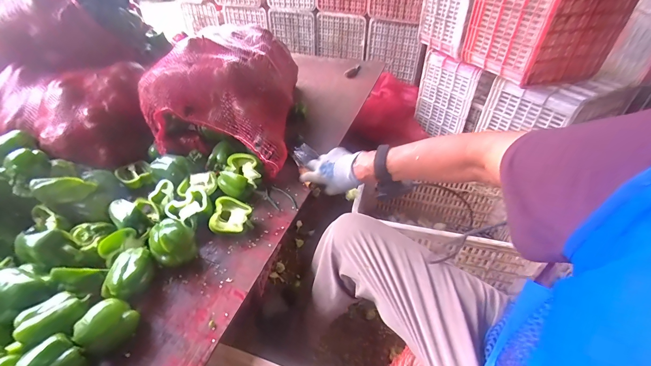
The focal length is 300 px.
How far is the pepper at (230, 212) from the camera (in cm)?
69.4
